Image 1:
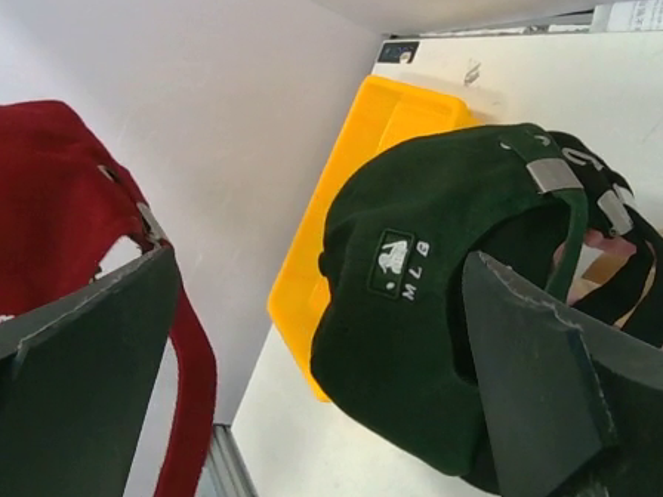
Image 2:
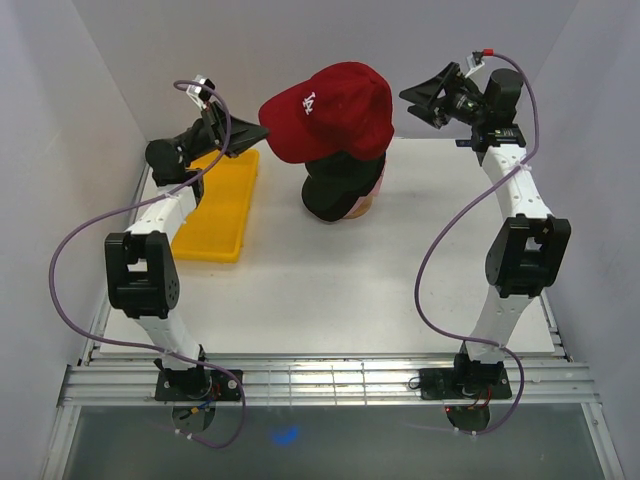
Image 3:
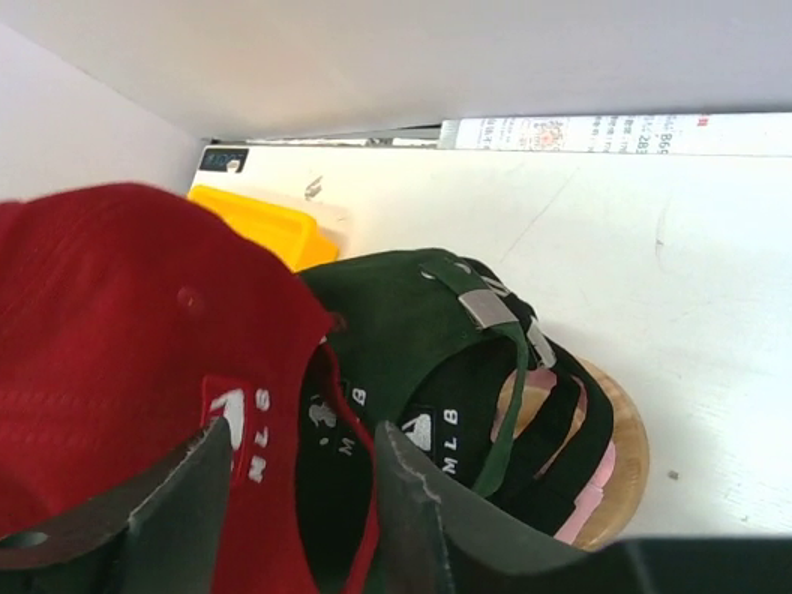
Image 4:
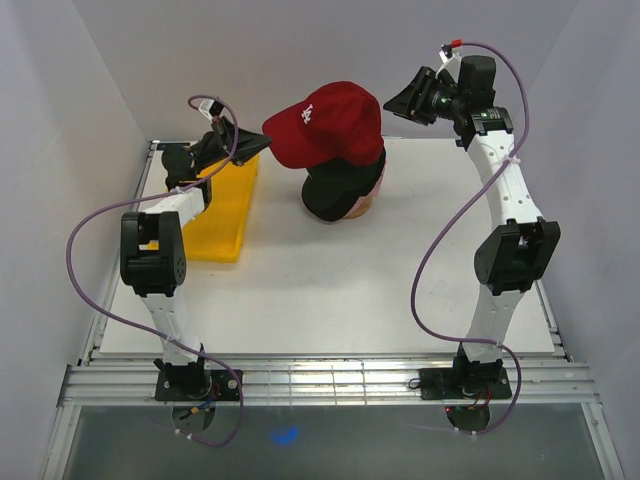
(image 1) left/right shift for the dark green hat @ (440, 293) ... 4.9 cm right
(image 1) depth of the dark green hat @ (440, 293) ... 25.7 cm
